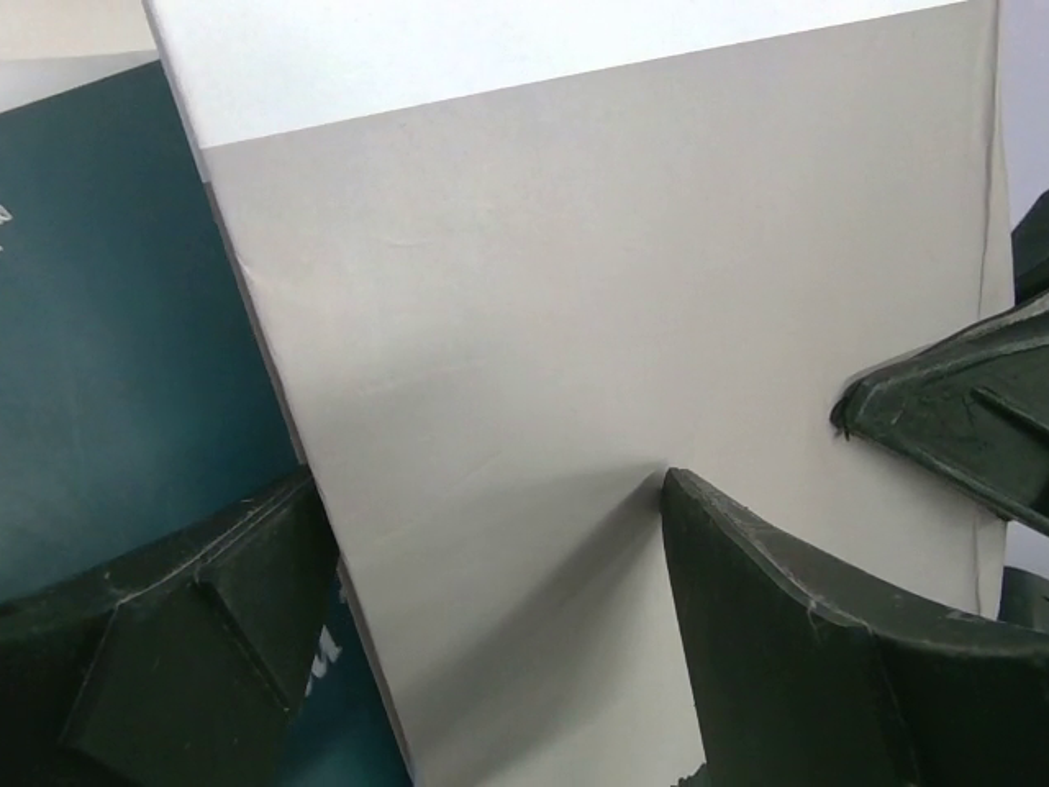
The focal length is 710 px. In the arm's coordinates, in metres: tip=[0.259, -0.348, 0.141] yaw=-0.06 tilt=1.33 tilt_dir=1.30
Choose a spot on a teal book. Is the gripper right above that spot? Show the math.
Teal book: at (51, 418)
Spot straight below the gripper: (500, 480)
Error right in the image ≈ -0.076 m
Error up in the image ≈ 0.009 m
Image right, in the arm's axes = (cos(yaw), sin(yaw)) = (cos(-0.06), sin(-0.06)) = (0.998, -0.060)
Image up, in the arm's axes = (-sin(yaw), cos(yaw)) = (0.060, 0.998)
Move = error right × image right + error up × image up = -0.076 × (0.998, -0.060) + 0.009 × (0.060, 0.998) = (-0.075, 0.014) m
New position = tip + move = (0.259, -0.348) + (-0.075, 0.014) = (0.184, -0.334) m
Distance to move = √((-0.075)² + 0.014²) = 0.076 m
Lined up (within 0.02 m)? 0.076 ≥ 0.02, so no
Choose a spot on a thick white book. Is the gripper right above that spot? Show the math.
Thick white book: at (602, 213)
Spot straight below the gripper: (500, 480)
Error right in the image ≈ -0.007 m (measured in the arm's xy plane; from this camera angle, the point appears right of the landing spot)
Error up in the image ≈ 0.044 m
Image right, in the arm's axes = (cos(yaw), sin(yaw)) = (cos(-0.06), sin(-0.06)) = (0.998, -0.060)
Image up, in the arm's axes = (-sin(yaw), cos(yaw)) = (0.060, 0.998)
Move = error right × image right + error up × image up = -0.007 × (0.998, -0.060) + 0.044 × (0.060, 0.998) = (-0.004, 0.044) m
New position = tip + move = (0.259, -0.348) + (-0.004, 0.044) = (0.255, -0.304) m
Distance to move = √((-0.004)² + 0.044²) = 0.044 m
Lined up (within 0.02 m)? 0.044 ≥ 0.02, so no
